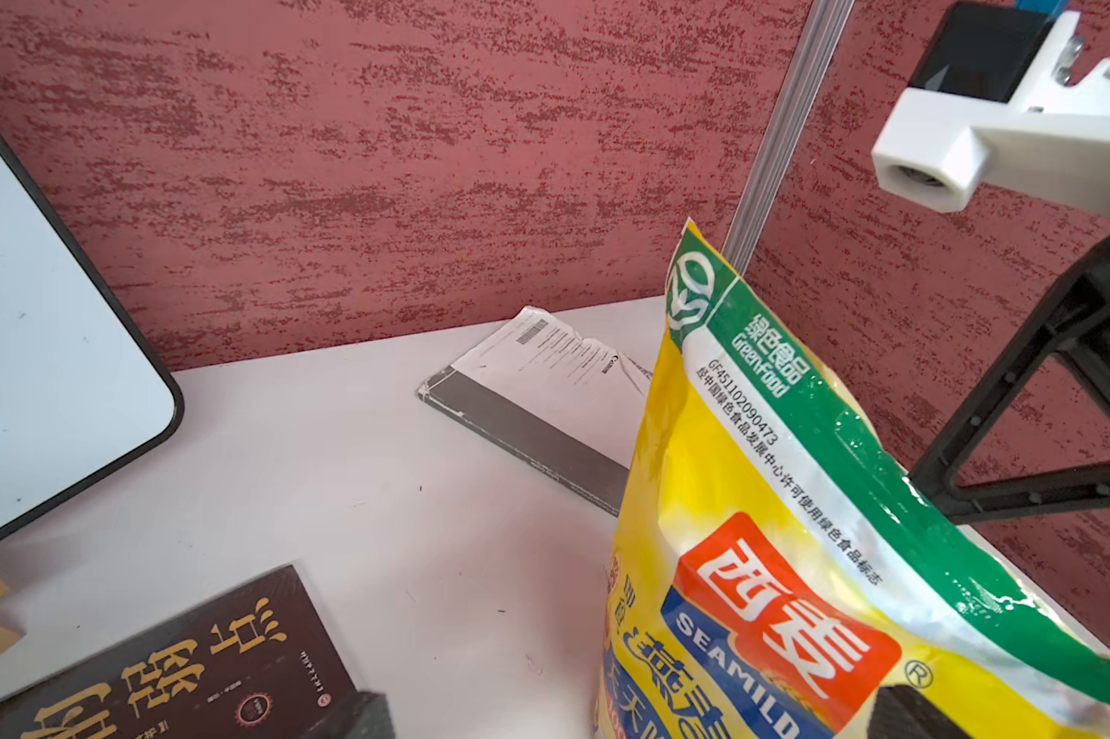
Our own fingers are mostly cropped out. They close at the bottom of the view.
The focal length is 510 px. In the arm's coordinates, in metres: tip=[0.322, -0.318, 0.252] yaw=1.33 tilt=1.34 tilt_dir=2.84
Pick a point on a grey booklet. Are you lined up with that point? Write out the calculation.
Grey booklet: at (539, 384)
Where the gripper would land if lowered vertically: below the picture
Error right in the picture ≈ -0.037 m
Error up in the picture ≈ 0.372 m
Picture right, in the arm's axes = (cos(yaw), sin(yaw)) = (cos(1.33), sin(1.33)) = (0.238, 0.971)
Picture up, in the arm's axes = (-sin(yaw), cos(yaw)) = (-0.971, 0.238)
Move = error right * picture right + error up * picture up = -0.037 * (0.238, 0.971) + 0.372 * (-0.971, 0.238) = (-0.370, 0.053) m
New position = tip + move = (0.322, -0.318) + (-0.370, 0.053) = (-0.048, -0.265) m
Distance to move = sqrt((-0.370)^2 + 0.053^2) = 0.374 m
Lined up (within 0.02 m)? 0.374 >= 0.02, so no
